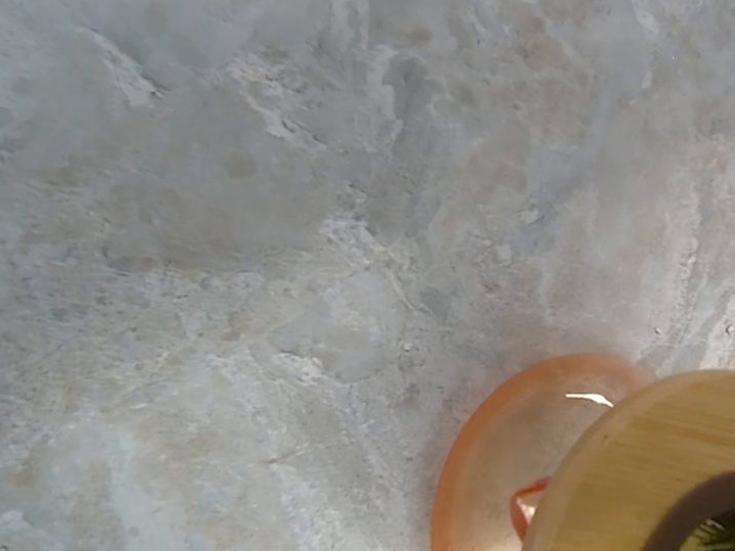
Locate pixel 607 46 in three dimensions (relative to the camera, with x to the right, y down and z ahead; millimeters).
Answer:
(90, -80, 245)

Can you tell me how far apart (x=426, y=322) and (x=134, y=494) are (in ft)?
0.311

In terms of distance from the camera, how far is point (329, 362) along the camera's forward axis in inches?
8.89

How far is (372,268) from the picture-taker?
0.229 metres

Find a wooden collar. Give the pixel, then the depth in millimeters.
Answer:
(594, 521), 130 millimeters

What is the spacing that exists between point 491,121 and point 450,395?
8.9cm

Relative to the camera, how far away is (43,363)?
21.7cm

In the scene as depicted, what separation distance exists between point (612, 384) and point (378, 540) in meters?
0.091

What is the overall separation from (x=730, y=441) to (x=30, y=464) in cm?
18.4

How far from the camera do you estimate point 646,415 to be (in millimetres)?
133

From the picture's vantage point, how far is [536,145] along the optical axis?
0.783 ft

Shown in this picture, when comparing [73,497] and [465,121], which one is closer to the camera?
[73,497]

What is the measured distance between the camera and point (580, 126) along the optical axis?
0.791 ft

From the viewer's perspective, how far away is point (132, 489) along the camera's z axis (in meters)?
0.217

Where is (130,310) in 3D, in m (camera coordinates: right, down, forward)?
(-0.063, 0.010, 0.221)

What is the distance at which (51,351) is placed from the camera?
0.714ft

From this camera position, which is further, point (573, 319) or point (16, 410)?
point (573, 319)
